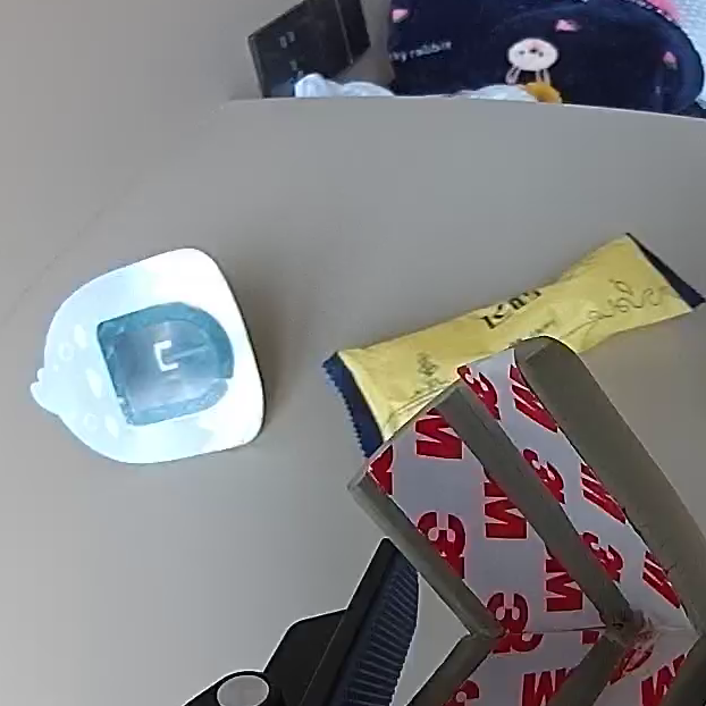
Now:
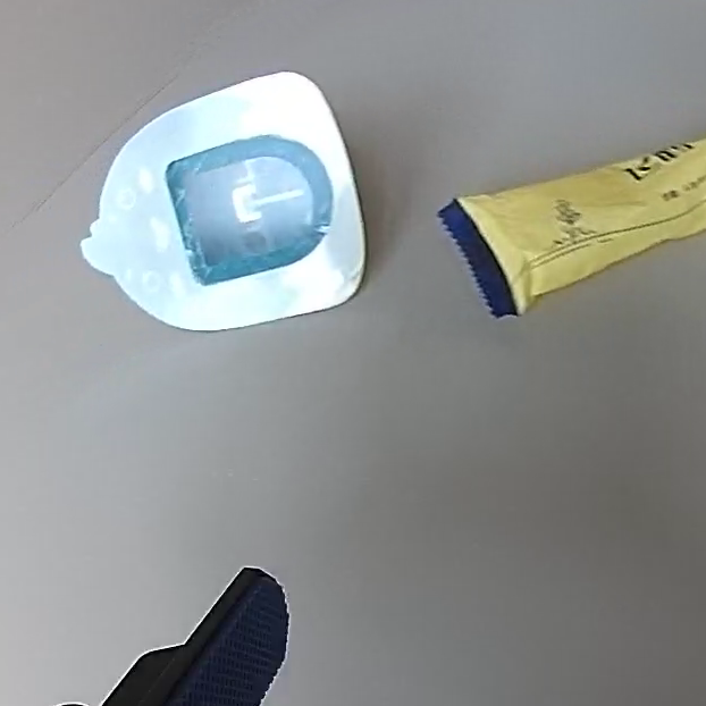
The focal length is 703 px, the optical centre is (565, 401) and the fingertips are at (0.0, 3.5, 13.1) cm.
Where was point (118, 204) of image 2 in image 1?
[59, 356]
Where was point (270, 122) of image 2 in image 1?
[177, 291]
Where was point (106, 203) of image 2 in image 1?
[49, 355]
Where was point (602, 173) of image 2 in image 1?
[461, 322]
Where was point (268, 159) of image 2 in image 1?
[178, 322]
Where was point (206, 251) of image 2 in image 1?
[133, 398]
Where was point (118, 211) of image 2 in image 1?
[59, 362]
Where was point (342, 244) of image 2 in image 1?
[243, 393]
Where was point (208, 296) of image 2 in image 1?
[137, 436]
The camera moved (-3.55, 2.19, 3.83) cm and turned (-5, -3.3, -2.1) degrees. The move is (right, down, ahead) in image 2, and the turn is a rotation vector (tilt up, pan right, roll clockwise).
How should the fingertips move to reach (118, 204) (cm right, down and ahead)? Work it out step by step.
Same point in image 1: (59, 356)
Lens distortion: too large to triangulate
Depth by eye ≈ 19.7 cm
Right of the camera ≈ -15.2 cm
Down from the camera ≈ -6.7 cm
From the fingertips = (right, down, depth) - fingertips = (-15.2, -6.7, 19.7) - (0.0, 3.5, 13.1) = (-15.2, -10.2, 6.6) cm
Between the fingers? no
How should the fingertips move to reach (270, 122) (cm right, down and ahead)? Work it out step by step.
Same point in image 1: (177, 291)
Lens distortion: too large to triangulate
Depth by eye ≈ 19.3 cm
Right of the camera ≈ -9.2 cm
Down from the camera ≈ -8.7 cm
From the fingertips = (right, down, depth) - fingertips = (-9.2, -8.7, 19.3) - (0.0, 3.5, 13.1) = (-9.2, -12.2, 6.2) cm
Between the fingers? no
